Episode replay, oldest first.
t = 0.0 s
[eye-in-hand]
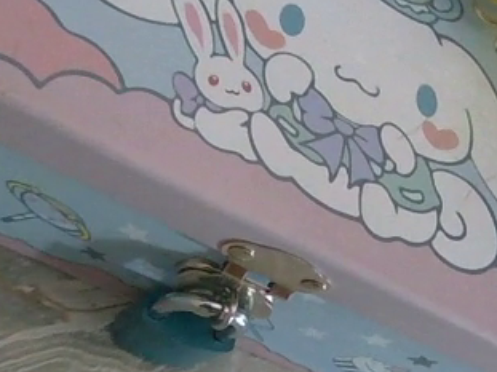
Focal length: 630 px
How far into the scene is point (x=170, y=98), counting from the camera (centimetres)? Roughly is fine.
The camera is 11 cm from point (x=170, y=98).
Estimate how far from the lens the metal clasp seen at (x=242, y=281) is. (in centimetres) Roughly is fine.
13 cm, roughly.
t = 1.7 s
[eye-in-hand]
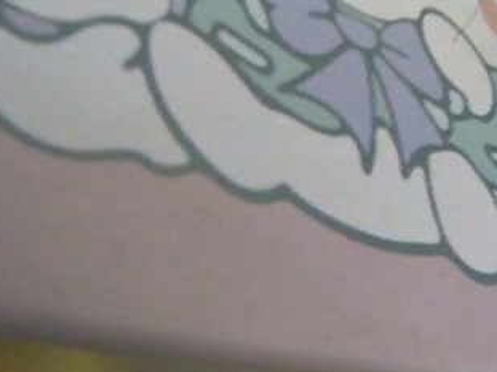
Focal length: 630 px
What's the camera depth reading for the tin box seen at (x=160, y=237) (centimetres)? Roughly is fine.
About 5 cm.
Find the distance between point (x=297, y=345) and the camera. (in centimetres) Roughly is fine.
That's 5 cm.
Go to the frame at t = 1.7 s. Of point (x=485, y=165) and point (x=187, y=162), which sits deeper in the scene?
Point (x=485, y=165), I'd say.
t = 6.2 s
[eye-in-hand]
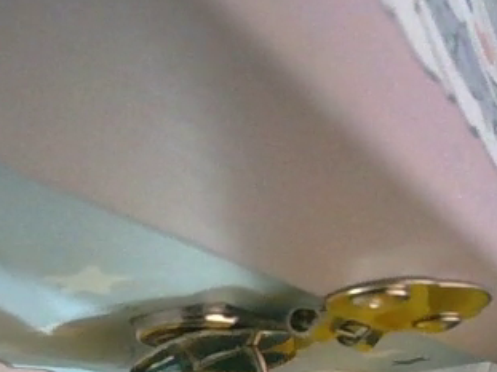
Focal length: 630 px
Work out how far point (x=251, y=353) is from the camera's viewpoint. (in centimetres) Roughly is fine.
I'd say 8 cm.
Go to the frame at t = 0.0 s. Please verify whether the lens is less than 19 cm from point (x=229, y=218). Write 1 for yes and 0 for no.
1
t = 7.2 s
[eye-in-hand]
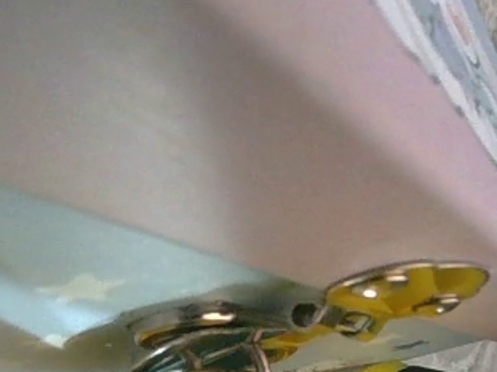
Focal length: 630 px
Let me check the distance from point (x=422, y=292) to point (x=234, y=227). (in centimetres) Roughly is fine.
Best guess: 3 cm.
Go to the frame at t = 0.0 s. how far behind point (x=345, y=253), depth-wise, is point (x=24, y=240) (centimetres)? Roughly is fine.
Point (x=24, y=240) sits 3 cm further back.
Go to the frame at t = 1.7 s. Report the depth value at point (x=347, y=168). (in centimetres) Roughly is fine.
About 6 cm.
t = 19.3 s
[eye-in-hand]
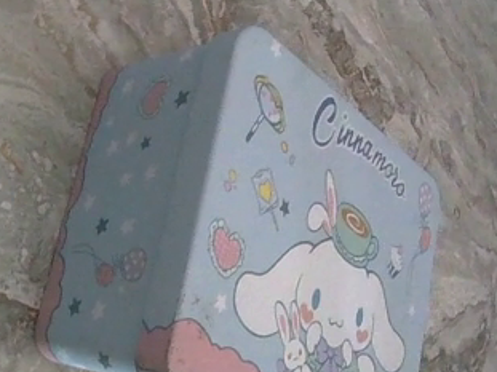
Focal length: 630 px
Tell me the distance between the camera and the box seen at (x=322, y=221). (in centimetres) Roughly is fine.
I'd say 25 cm.
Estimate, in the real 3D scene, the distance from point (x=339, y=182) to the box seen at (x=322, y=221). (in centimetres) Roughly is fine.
About 2 cm apart.
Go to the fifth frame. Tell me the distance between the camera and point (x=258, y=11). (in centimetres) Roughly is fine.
It's about 34 cm away.
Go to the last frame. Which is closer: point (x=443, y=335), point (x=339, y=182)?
That would be point (x=339, y=182).
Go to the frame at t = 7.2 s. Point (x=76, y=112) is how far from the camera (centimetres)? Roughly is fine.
The camera is 5 cm from point (x=76, y=112).
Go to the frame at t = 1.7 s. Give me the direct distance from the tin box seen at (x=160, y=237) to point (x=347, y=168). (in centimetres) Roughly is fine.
2 cm
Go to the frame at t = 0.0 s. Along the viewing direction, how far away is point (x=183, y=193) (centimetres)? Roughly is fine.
Roughly 10 cm from the viewpoint.
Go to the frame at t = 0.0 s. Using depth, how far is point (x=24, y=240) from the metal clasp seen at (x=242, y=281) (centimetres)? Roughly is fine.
roughly 6 cm
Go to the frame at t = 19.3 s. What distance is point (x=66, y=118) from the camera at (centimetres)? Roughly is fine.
Somewhere near 24 cm.
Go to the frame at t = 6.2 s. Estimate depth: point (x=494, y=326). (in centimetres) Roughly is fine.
9 cm from the camera.
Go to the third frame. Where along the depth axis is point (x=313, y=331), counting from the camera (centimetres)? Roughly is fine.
The camera is 9 cm from point (x=313, y=331).
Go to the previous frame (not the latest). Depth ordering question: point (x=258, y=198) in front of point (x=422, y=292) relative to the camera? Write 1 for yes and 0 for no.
1
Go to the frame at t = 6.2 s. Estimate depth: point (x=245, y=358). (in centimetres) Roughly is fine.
Around 8 cm.
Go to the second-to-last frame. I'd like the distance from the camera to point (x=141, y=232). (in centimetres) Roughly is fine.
Roughly 6 cm.
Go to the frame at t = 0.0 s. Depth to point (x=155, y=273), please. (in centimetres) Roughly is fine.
It's about 14 cm away.
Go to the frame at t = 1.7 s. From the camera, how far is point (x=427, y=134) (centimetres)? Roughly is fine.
Looks like 7 cm.
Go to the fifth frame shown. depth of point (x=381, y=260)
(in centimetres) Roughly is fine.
Roughly 29 cm.
